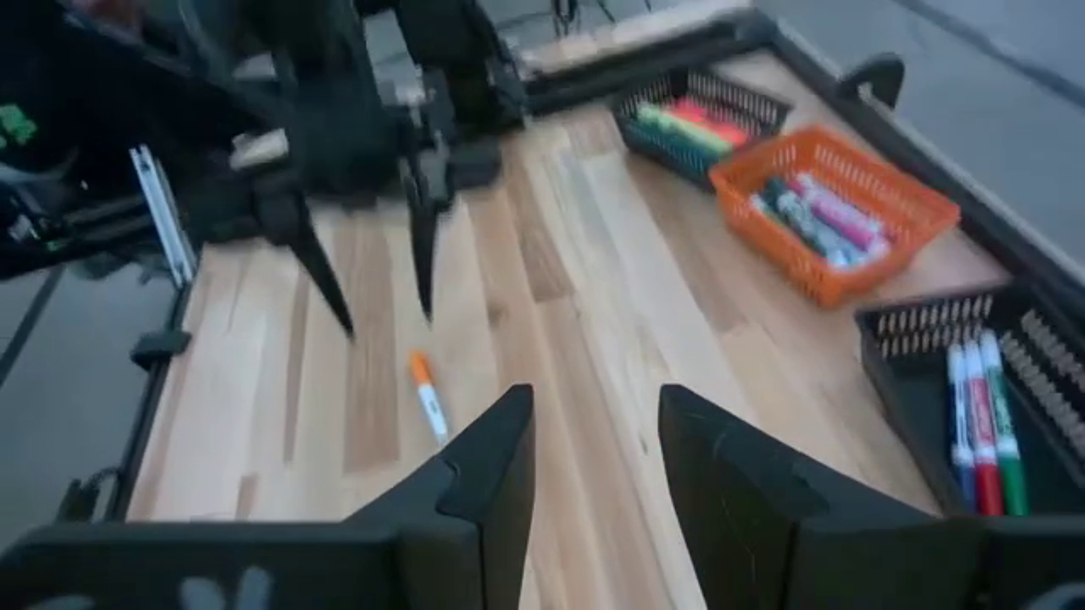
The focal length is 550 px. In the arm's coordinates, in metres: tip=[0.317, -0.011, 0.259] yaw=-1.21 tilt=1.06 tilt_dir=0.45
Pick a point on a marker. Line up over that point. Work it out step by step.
Marker: pixel (1011, 471)
Spot straight below the gripper: below the image
Gap right in the image: about 0.225 m
Gap up in the image: about 0.076 m
Image right, in the arm's axes = (cos(yaw), sin(yaw)) = (cos(-1.21), sin(-1.21)) = (0.353, -0.936)
Image up, in the arm's axes = (-sin(yaw), cos(yaw)) = (0.936, 0.353)
Move = gap right * image right + gap up * image up = 0.225 * (0.353, -0.936) + 0.076 * (0.936, 0.353) = (0.151, -0.184) m
Goal = tip + move = (0.317, -0.011) + (0.151, -0.184) = (0.468, -0.195) m
Length of the move = sqrt(0.151^2 + (-0.184)^2) = 0.238 m
Lined up to begin with (within 0.02 m)? 0.238 >= 0.02, so no
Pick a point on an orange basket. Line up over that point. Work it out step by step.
Orange basket: pixel (884, 192)
Spot straight below the gripper: below the image
Gap right in the image: about 0.229 m
Gap up in the image: about 0.299 m
Image right, in the arm's axes = (cos(yaw), sin(yaw)) = (cos(-1.21), sin(-1.21)) = (0.353, -0.936)
Image up, in the arm's axes = (-sin(yaw), cos(yaw)) = (0.936, 0.353)
Move = gap right * image right + gap up * image up = 0.229 * (0.353, -0.936) + 0.299 * (0.936, 0.353) = (0.361, -0.109) m
Goal = tip + move = (0.317, -0.011) + (0.361, -0.109) = (0.678, -0.120) m
Length of the move = sqrt(0.361^2 + (-0.109)^2) = 0.377 m
Lined up to begin with (within 0.02 m)? 0.377 >= 0.02, so no
